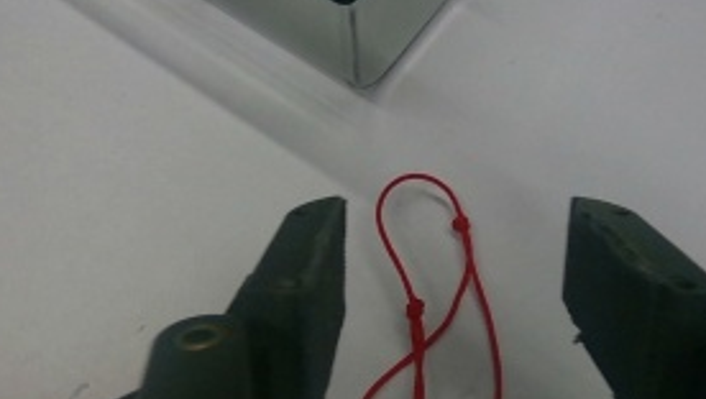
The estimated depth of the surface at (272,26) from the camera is 0.15 m.
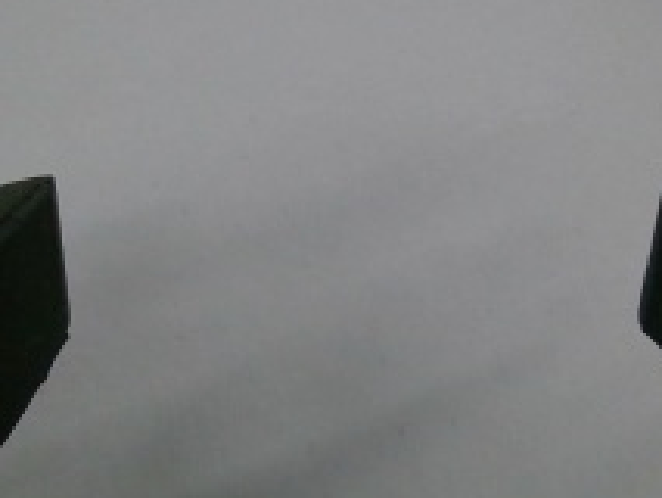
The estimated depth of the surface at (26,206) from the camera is 0.08 m.
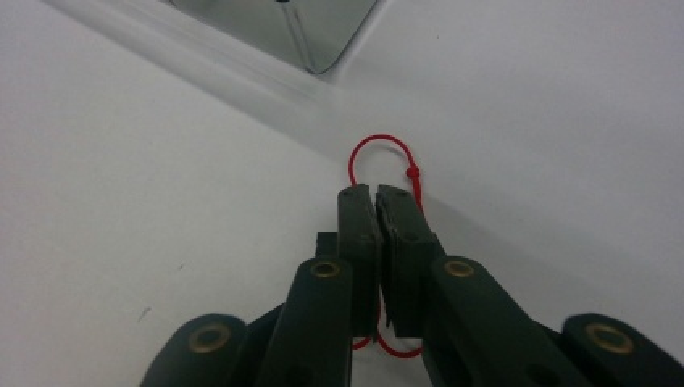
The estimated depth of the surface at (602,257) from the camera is 0.10 m.
